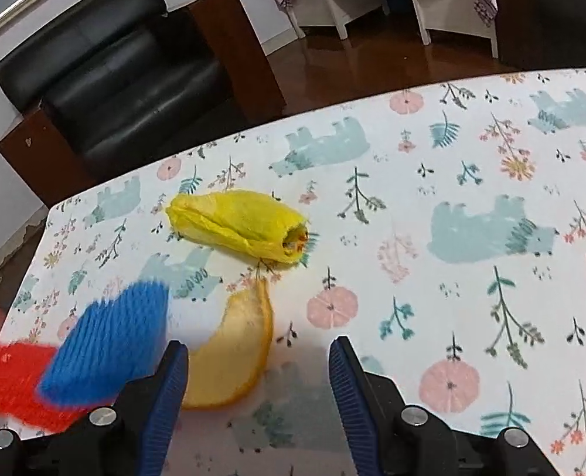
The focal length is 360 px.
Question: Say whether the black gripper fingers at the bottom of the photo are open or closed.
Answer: The gripper fingers are open, with a gap between them.

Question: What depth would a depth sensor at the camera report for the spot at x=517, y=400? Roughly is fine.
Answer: 4 in

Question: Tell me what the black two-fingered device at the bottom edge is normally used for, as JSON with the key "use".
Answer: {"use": "grasping and holding objects"}

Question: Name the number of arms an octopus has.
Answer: Eight arms

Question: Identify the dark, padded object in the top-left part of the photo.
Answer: It appears to be a black leather-like seat, such as a sofa.

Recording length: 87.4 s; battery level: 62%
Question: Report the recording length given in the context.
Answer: The recording length is 87.4 s.

